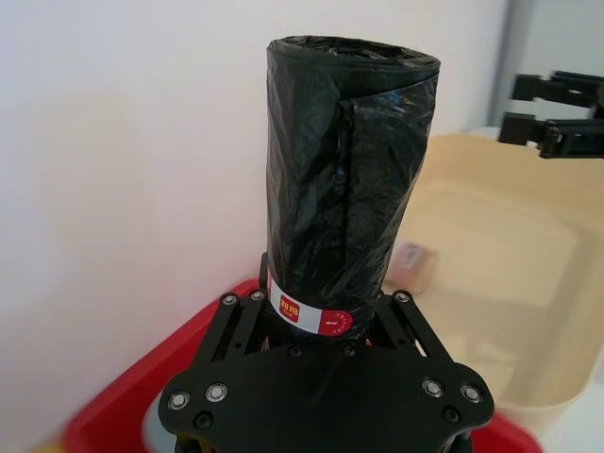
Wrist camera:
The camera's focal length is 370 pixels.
The z-distance from the camera to the spot at <72, 287> is 22.3 centimetres.
Weighing the spot at <58, 46> against the spot at <387, 391> for camera distance, the nearer is the spot at <387, 391>.
The distance of the spot at <386, 22> from the spot at <292, 383> is about 40.9 centimetres.
The Euclidean distance from the spot at <122, 314> to the spot at <58, 46> measures 16.7 centimetres.
The range from the camera to the spot at <258, 271> is 36.1 centimetres.
The image puts the spot at <292, 383> at a depth of 10.4 centimetres.
From the viewpoint of this photo, the spot at <122, 314> is 25.5 centimetres away.
From where the picture was taken, the spot at <386, 22> is about 39.9 centimetres away.
